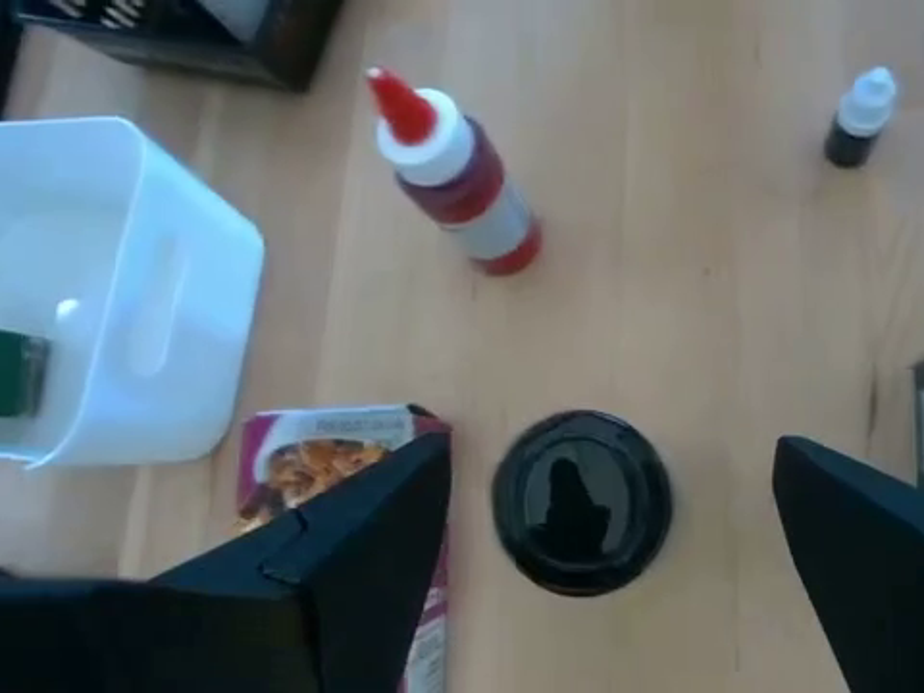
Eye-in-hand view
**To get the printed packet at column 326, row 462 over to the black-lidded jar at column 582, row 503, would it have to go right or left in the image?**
Right.

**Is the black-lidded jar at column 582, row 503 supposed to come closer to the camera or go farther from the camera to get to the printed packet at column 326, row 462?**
Farther.

